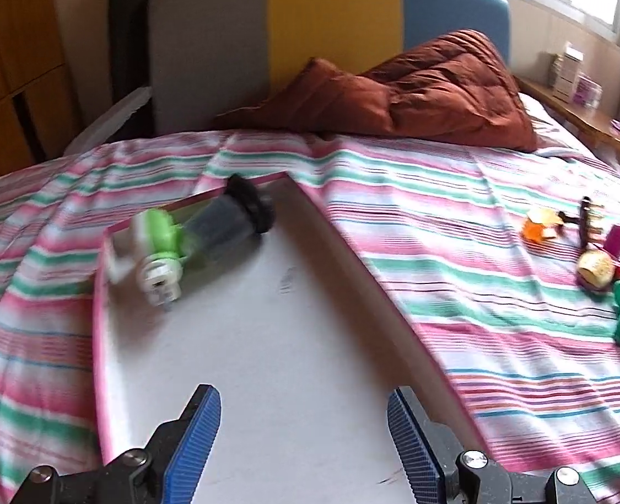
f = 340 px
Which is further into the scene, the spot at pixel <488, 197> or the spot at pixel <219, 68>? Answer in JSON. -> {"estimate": "spot at pixel <219, 68>"}
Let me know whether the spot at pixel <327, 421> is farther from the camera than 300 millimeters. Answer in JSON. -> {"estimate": false}
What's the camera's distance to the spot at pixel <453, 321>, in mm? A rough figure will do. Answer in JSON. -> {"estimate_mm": 220}
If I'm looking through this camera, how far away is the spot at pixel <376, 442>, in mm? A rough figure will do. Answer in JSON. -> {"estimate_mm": 161}
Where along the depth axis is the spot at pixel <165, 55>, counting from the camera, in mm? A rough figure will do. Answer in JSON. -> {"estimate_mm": 819}
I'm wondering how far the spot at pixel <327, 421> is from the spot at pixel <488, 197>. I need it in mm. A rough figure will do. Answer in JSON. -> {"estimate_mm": 321}
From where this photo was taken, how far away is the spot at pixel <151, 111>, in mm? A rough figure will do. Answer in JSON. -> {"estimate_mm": 914}
